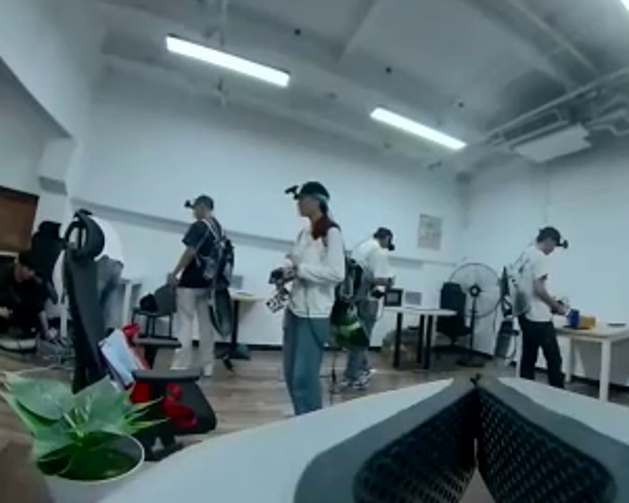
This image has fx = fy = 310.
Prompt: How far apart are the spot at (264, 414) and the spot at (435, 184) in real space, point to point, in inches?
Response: About 152.7 in, straight-line.

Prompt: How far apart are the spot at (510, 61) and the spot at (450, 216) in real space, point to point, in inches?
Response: About 105.2 in, straight-line.

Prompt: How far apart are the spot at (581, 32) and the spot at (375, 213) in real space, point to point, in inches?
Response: About 135.2 in, straight-line.

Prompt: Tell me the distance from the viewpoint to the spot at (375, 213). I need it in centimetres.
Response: It's about 447.2 cm away.

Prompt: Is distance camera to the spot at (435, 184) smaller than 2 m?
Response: no

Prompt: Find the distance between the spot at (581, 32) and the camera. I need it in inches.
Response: Its depth is about 69.0 in.

